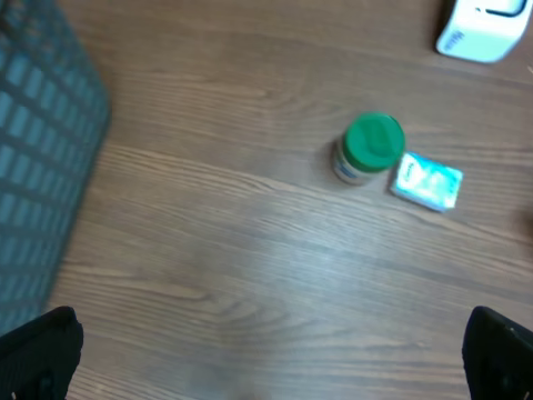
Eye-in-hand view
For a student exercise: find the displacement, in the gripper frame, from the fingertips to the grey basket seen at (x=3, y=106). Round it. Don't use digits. Left: nineteen centimetres, up: two centimetres and forward: twenty-one centimetres.
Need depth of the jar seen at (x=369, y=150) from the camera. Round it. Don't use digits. Thirty-nine centimetres.
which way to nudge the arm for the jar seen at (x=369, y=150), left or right Right.
